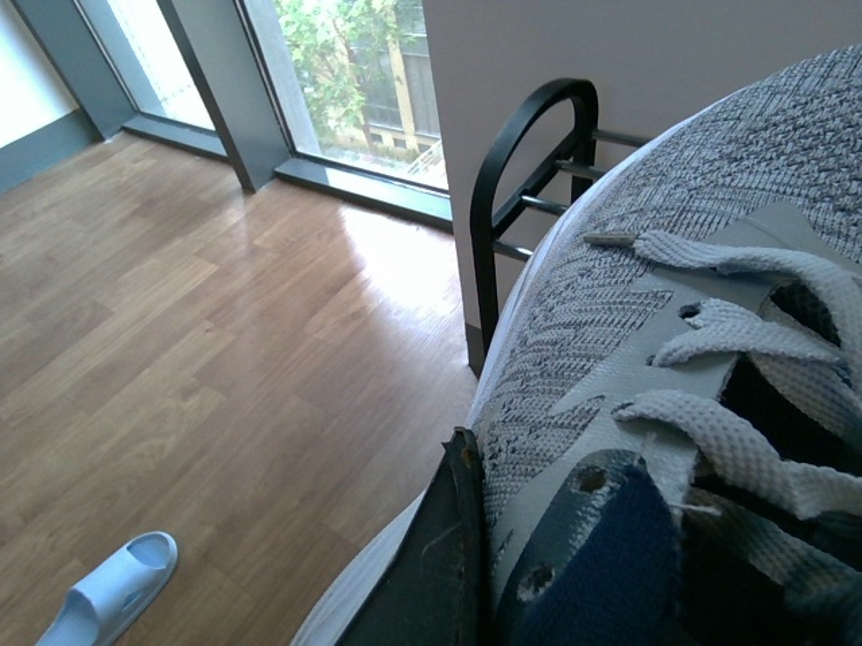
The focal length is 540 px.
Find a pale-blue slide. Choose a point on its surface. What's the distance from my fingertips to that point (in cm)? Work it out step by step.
Where the fingertips would meet: pixel (477, 444), depth ≈ 10.2 cm
Pale-blue slide: pixel (113, 594), depth ≈ 79.8 cm
Forward = object depth − fingertip depth = 79.8 − 10.2 = 69.6 cm
Right of the fingertips ≈ -48.3 cm
Down from the fingertips ≈ 37.4 cm
Straight-line distance = √(forward² + right² + down²) = √(69.6² + (-48.3)² + 37.4²) = 92.6 cm
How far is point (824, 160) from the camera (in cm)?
10.8
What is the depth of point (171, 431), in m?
1.084
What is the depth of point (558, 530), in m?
0.067
